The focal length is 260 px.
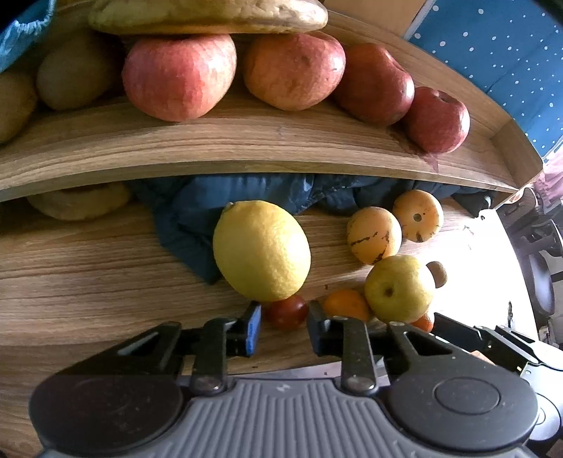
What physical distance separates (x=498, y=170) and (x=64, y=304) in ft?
1.681

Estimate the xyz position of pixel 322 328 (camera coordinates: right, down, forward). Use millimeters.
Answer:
(16, 34, 102)

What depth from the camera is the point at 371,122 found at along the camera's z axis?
179mm

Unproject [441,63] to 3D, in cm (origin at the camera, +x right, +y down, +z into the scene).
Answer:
(16.7, -19.2, 18.9)

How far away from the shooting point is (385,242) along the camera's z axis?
18.5 cm

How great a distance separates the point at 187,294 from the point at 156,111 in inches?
4.39

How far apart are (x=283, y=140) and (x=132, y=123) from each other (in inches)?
3.62

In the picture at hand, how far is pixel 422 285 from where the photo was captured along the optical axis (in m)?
0.153

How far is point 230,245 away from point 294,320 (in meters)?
0.062

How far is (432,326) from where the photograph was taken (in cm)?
17.6

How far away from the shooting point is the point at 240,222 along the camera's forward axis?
13.5cm

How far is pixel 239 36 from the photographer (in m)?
0.114

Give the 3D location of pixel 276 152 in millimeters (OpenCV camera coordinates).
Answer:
(-5, -53, 144)

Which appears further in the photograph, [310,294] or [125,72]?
[310,294]

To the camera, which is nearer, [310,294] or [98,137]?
[98,137]

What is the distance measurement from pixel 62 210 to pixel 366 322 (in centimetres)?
22.7

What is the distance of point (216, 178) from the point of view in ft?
0.470

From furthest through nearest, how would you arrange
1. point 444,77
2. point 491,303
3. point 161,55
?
point 491,303
point 444,77
point 161,55

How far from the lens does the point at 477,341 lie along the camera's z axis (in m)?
0.144

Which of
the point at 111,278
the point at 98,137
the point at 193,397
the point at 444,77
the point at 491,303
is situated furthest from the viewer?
the point at 491,303

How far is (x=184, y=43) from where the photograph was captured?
3.43 inches

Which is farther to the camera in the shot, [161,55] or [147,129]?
[147,129]

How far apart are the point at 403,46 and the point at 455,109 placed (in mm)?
80
